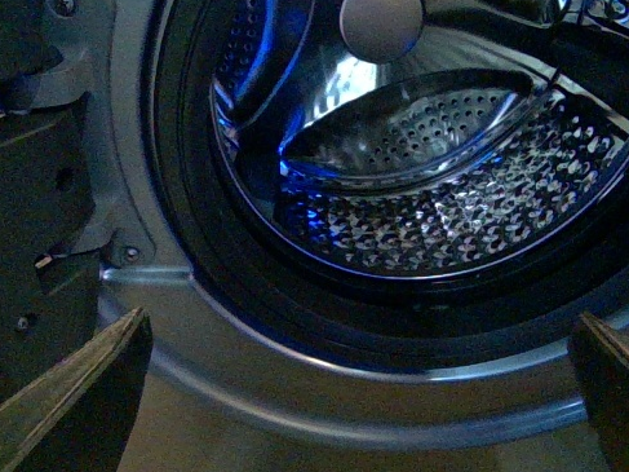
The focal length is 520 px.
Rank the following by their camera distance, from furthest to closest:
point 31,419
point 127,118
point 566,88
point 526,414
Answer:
1. point 566,88
2. point 526,414
3. point 127,118
4. point 31,419

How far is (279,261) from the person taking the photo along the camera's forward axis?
0.387 metres

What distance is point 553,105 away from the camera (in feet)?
2.204

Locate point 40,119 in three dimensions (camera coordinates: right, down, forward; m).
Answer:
(-0.125, -0.053, 0.233)

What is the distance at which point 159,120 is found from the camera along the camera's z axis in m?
0.271

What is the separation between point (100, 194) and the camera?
0.949 ft

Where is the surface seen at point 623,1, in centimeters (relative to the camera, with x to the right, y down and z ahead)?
(34.8, -26.3, 57.7)

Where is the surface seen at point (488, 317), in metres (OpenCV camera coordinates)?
(0.140, 0.066, 0.417)

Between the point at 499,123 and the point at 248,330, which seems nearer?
the point at 248,330

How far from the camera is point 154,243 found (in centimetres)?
32.0

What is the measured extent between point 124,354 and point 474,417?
39.7 cm

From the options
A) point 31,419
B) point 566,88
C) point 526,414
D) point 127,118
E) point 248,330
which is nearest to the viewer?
point 31,419

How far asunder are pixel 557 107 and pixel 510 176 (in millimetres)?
114

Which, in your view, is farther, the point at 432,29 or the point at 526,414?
the point at 432,29

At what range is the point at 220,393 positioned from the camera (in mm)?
381

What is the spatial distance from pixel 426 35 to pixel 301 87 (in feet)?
0.597

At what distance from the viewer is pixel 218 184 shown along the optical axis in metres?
0.314

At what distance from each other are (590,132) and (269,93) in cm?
41.0

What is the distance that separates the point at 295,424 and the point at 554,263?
24.5 centimetres

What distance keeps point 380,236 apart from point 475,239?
4.78 inches

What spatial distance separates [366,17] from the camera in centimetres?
65.7

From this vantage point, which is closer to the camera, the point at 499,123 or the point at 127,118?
the point at 127,118

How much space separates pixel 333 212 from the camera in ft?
2.217
